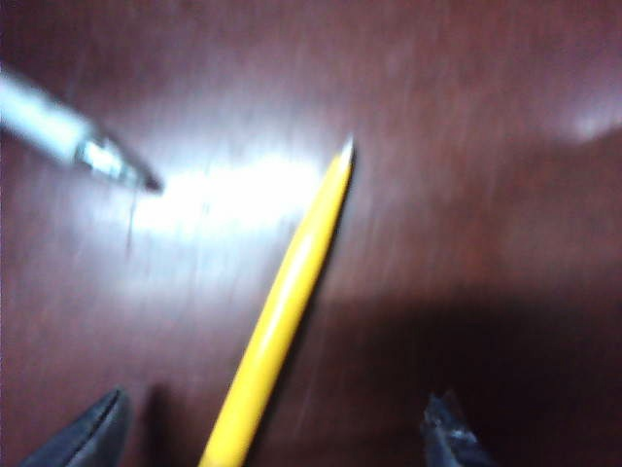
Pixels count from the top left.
What's the offset between my fingertips and the yellow pen seen at 282,311, per axis of my own frame?
Answer:
right by 0.1 cm, up by 1.2 cm, forward by 1.6 cm
